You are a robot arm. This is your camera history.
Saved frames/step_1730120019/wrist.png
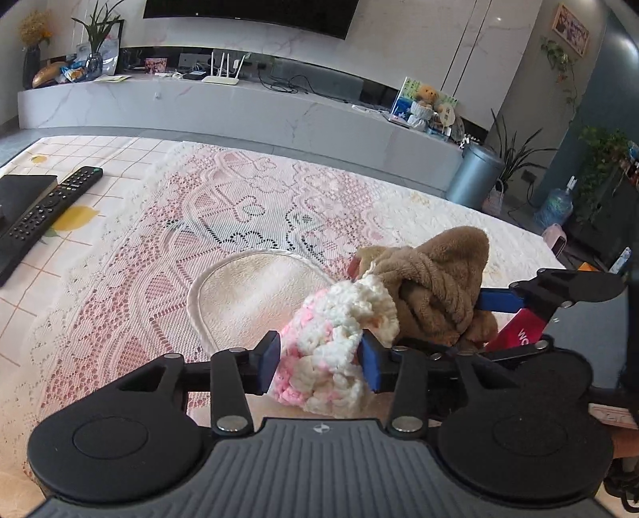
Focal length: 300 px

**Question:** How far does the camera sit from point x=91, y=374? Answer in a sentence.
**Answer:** Point x=91, y=374 sits about 15.0 cm away.

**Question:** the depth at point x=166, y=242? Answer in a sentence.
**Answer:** It's 26.2 cm away.

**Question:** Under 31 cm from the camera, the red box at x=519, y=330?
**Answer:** Yes.

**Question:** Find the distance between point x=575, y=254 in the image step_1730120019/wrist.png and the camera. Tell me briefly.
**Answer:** Estimated at 195.3 cm.

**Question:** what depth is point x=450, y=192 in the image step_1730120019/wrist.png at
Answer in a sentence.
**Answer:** The depth is 164.1 cm.

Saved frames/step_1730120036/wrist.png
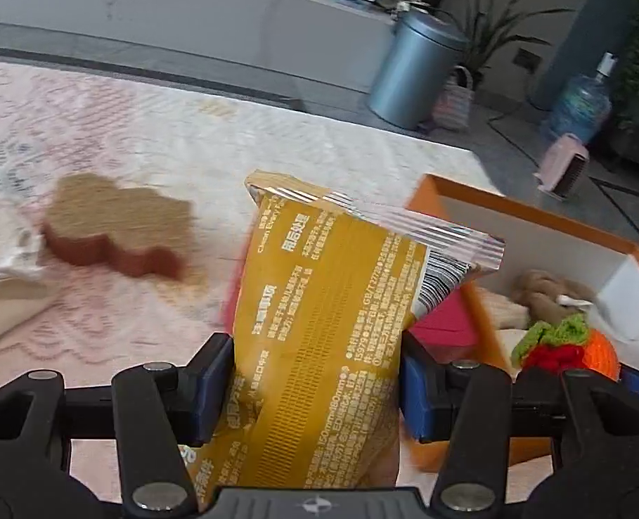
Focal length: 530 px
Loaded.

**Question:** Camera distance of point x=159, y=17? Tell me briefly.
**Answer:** Looks like 153.1 cm.

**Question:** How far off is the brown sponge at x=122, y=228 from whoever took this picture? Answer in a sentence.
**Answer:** It's about 36.5 cm away.

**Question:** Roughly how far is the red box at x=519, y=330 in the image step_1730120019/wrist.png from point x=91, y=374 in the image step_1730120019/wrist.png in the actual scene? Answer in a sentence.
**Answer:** It comes to 34.4 cm.

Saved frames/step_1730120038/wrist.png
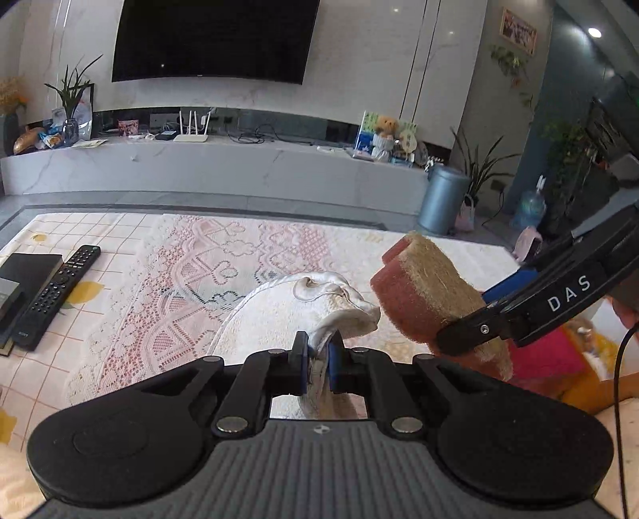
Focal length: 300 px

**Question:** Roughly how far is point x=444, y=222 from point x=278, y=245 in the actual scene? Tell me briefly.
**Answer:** approx 148.7 cm

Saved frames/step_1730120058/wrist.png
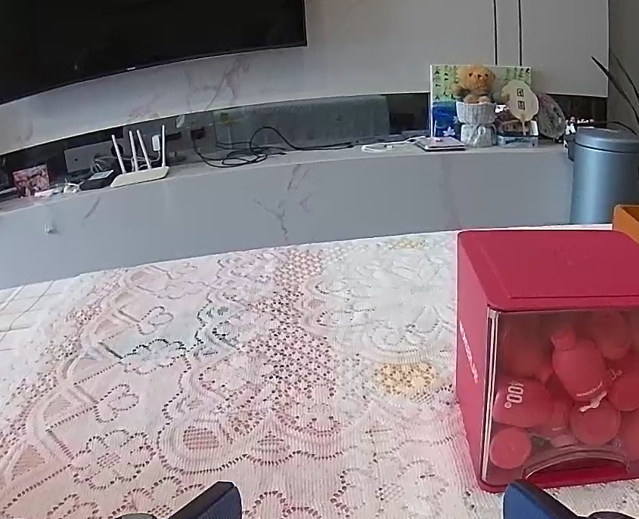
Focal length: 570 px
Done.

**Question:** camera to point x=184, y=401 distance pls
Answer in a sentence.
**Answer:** Its depth is about 39.9 cm.

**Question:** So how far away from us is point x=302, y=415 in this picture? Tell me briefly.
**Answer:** 36.9 cm, roughly.

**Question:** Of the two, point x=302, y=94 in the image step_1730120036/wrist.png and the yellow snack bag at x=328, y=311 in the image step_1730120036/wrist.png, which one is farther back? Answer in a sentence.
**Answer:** It would be point x=302, y=94 in the image step_1730120036/wrist.png.

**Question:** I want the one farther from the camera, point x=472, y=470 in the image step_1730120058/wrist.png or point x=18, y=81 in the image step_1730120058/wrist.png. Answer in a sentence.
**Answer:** Point x=18, y=81 in the image step_1730120058/wrist.png is more distant.

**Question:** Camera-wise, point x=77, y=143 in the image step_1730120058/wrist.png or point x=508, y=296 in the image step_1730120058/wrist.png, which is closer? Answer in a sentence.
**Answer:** Point x=508, y=296 in the image step_1730120058/wrist.png is nearer.

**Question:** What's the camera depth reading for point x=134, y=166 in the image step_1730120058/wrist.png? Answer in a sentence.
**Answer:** It's 194.4 cm away.

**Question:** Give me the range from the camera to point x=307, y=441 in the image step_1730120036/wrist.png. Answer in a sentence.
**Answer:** It's roughly 12.3 cm from the lens.

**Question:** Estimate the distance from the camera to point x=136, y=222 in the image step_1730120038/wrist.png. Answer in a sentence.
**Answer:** Its depth is about 47.7 cm.

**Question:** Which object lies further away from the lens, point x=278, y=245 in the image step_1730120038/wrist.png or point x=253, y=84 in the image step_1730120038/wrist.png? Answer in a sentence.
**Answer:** I'd go with point x=253, y=84 in the image step_1730120038/wrist.png.

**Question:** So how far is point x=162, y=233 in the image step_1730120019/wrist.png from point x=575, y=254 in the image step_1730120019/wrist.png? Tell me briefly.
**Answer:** 296.6 cm or so.

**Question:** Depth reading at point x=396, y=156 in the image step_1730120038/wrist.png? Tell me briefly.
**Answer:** 177.7 cm from the camera.

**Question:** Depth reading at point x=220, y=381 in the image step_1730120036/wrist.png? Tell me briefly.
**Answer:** 12.0 cm, roughly.

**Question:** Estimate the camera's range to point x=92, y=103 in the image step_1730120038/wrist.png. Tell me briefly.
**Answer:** Estimated at 129.9 cm.

